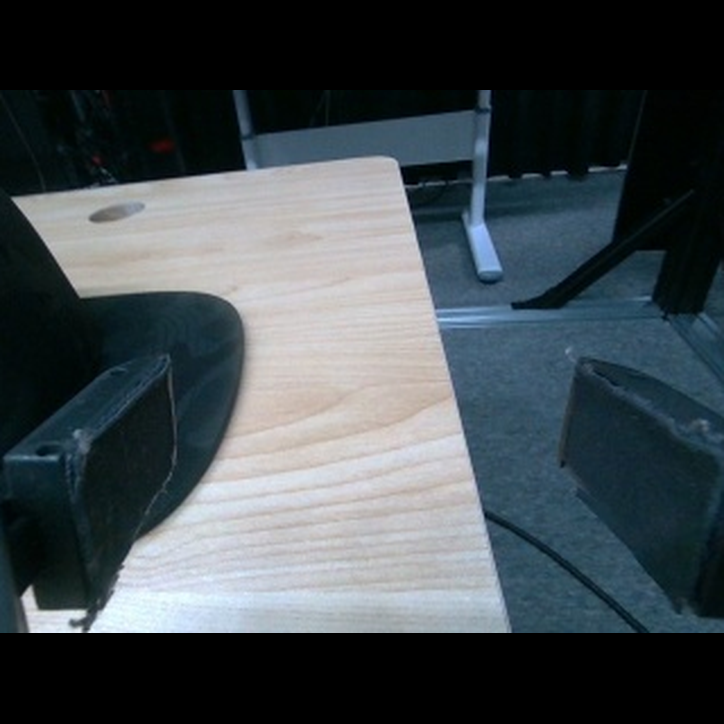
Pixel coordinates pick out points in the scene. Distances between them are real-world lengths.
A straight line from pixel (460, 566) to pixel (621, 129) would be 235 cm long.
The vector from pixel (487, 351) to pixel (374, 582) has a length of 114 cm.
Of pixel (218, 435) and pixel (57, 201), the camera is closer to pixel (218, 435).
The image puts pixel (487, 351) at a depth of 123 cm.
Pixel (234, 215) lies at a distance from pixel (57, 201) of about 22 cm.
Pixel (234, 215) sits 38 cm from the camera.
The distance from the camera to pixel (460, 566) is 14 cm.
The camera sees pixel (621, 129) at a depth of 203 cm.
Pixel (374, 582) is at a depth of 14 cm.
